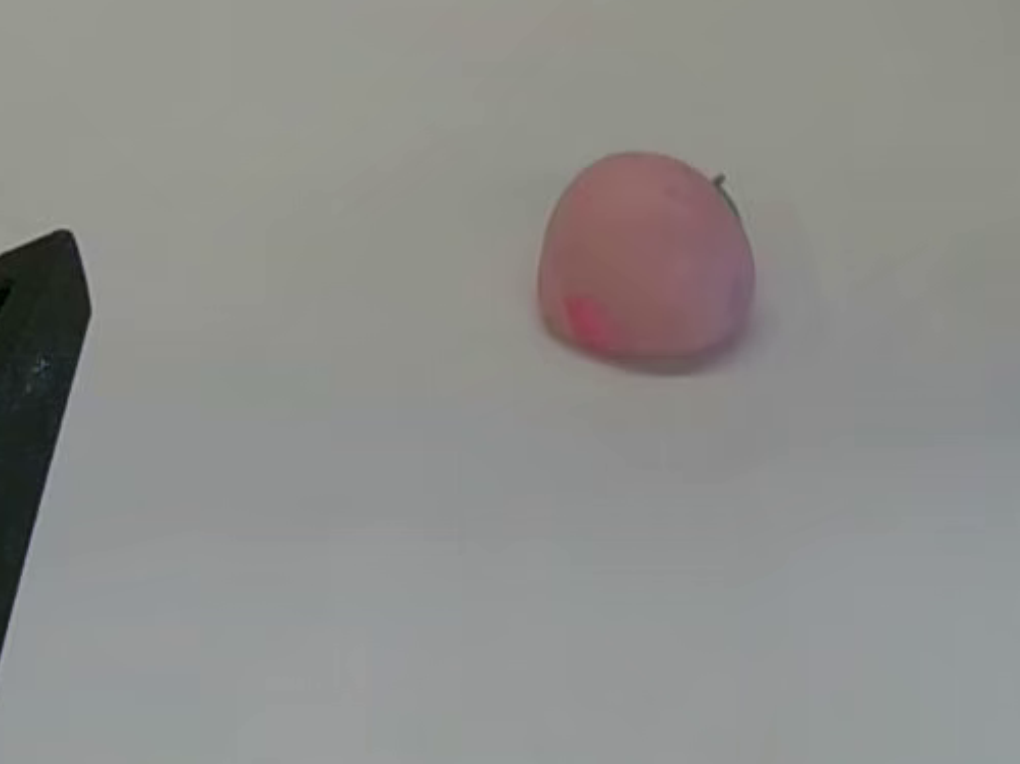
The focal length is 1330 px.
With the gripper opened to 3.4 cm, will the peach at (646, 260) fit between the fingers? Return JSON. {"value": false}
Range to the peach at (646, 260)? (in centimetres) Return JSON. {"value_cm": 37.8}
